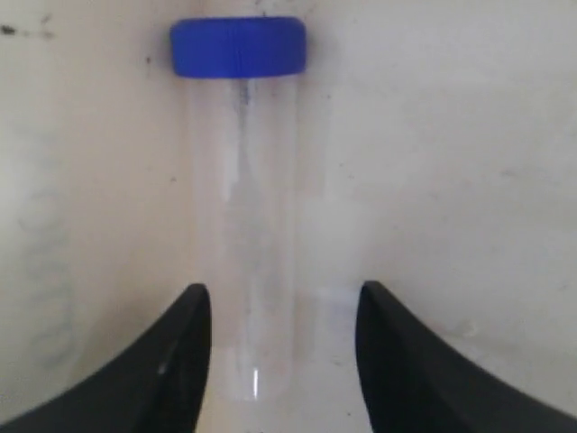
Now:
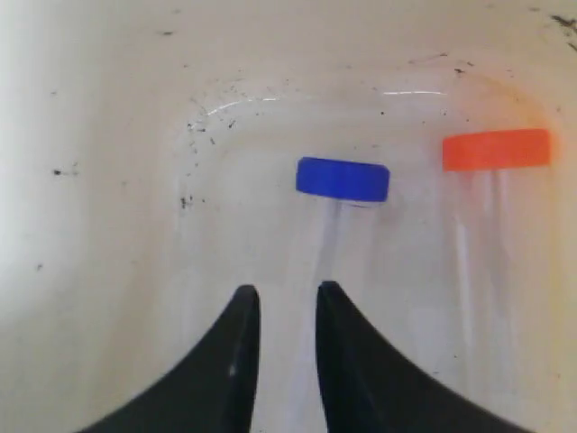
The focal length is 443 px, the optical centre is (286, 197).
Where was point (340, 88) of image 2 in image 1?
out of view
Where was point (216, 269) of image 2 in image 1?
[288, 195]
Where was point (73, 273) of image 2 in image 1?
[58, 206]
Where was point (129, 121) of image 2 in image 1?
out of view
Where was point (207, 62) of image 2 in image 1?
out of view
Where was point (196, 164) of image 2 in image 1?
hidden
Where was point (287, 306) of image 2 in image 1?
[392, 254]
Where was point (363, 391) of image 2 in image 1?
on the gripper
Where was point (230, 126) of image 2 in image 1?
out of view
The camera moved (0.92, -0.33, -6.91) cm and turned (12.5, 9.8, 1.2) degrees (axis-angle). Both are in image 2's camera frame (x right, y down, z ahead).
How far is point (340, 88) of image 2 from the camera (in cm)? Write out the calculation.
In image 1: out of view, so can't triangulate
Depth by eye ≈ 19.0 cm
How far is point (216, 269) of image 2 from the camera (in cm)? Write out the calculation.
In image 1: (288, 195)
Lens distortion: small
Without the rotation = (288, 195) rotated by (-12.5, -9.8, -1.2) degrees = (211, 295)
Disparity in y = 295 - 269 = 26 px
Pixels from centre = 295 - 197 = 98 px
Depth = (focal length · move down - pixels from centre · move ahead) / disparity = (443 · (-0.33) - 98 · (-6.91)) / 26 = (-146.19 - (-677.18)) / 26 = 530.99 / 26 = 20.4 cm
